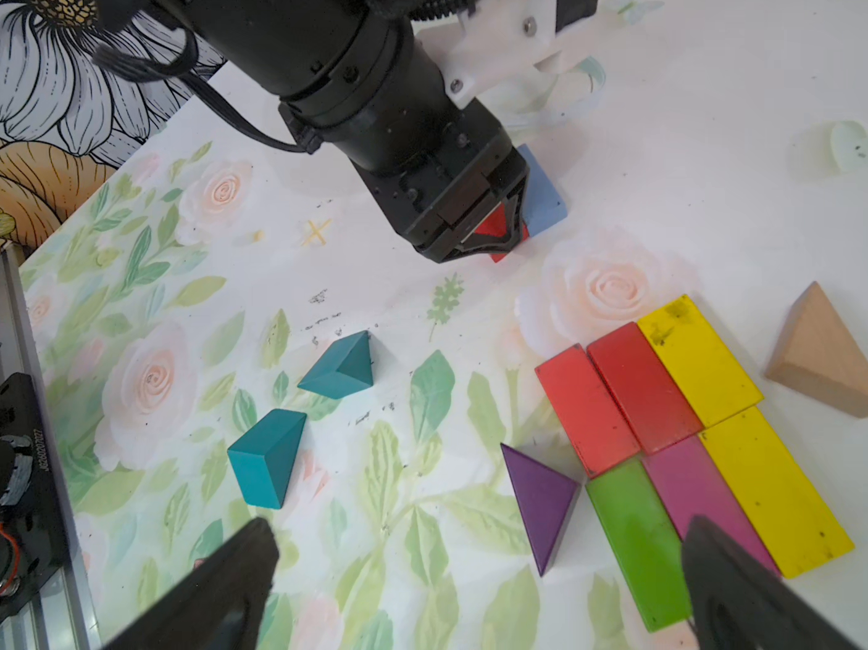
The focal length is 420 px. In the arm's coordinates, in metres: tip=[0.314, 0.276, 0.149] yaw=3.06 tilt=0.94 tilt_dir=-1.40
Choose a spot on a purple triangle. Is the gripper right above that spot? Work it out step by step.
Purple triangle: pixel (540, 501)
Going straight down, the gripper lands at: (554, 520)
Offset right in the picture ≈ -0.006 m
Offset up in the picture ≈ 0.008 m
Picture right, in the arm's axes = (cos(yaw), sin(yaw)) = (cos(3.06), sin(3.06)) = (-0.997, 0.082)
Picture up, in the arm's axes = (-sin(yaw), cos(yaw)) = (-0.082, -0.997)
Move = offset right × picture right + offset up × picture up = -0.006 × (-0.997, 0.082) + 0.008 × (-0.082, -0.997) = (0.005, -0.008) m
Goal = tip + move = (0.314, 0.276) + (0.005, -0.008) = (0.319, 0.268) m
Length of the move = √(0.005² + (-0.008)²) = 0.009 m
Lined up (within 0.02 m)? 0.009 < 0.02, so yes
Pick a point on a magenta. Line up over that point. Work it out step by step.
Magenta: pixel (697, 487)
Going straight down, the gripper lands at: (554, 520)
Offset right in the picture ≈ 0.064 m
Offset up in the picture ≈ 0.013 m
Picture right, in the arm's axes = (cos(yaw), sin(yaw)) = (cos(3.06), sin(3.06)) = (-0.997, 0.082)
Picture up, in the arm's axes = (-sin(yaw), cos(yaw)) = (-0.082, -0.997)
Move = offset right × picture right + offset up × picture up = 0.064 × (-0.997, 0.082) + 0.013 × (-0.082, -0.997) = (-0.065, -0.008) m
Goal = tip + move = (0.314, 0.276) + (-0.065, -0.008) = (0.249, 0.268) m
Length of the move = √((-0.065)² + (-0.008)²) = 0.065 m
Already lined up (within 0.02 m)? 0.065 ≥ 0.02, so no
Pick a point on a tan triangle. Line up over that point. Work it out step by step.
Tan triangle: pixel (825, 356)
Going straight down, the gripper lands at: (554, 520)
Offset right in the picture ≈ 0.122 m
Offset up in the picture ≈ 0.063 m
Picture right, in the arm's axes = (cos(yaw), sin(yaw)) = (cos(3.06), sin(3.06)) = (-0.997, 0.082)
Picture up, in the arm's axes = (-sin(yaw), cos(yaw)) = (-0.082, -0.997)
Move = offset right × picture right + offset up × picture up = 0.122 × (-0.997, 0.082) + 0.063 × (-0.082, -0.997) = (-0.127, -0.053) m
Goal = tip + move = (0.314, 0.276) + (-0.127, -0.053) = (0.187, 0.223) m
Length of the move = √((-0.127)² + (-0.053)²) = 0.138 m
Already lined up (within 0.02 m)? 0.138 ≥ 0.02, so no
